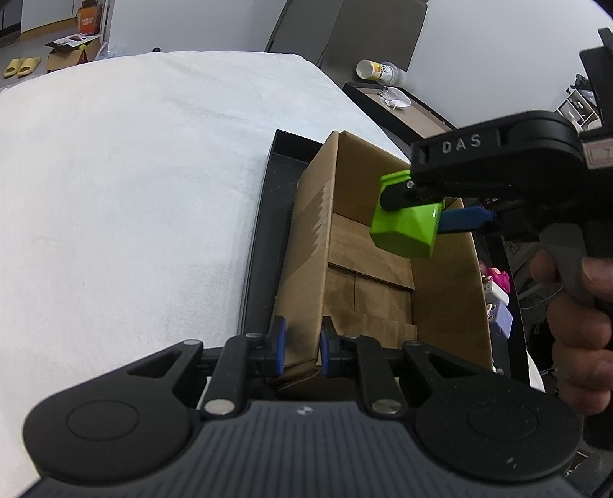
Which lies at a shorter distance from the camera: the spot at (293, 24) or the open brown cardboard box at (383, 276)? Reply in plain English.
The open brown cardboard box at (383, 276) is closer to the camera.
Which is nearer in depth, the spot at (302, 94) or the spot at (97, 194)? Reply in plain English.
The spot at (97, 194), it seems.
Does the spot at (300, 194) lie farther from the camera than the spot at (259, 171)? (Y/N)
N
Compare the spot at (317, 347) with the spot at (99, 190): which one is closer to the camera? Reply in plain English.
The spot at (317, 347) is closest.
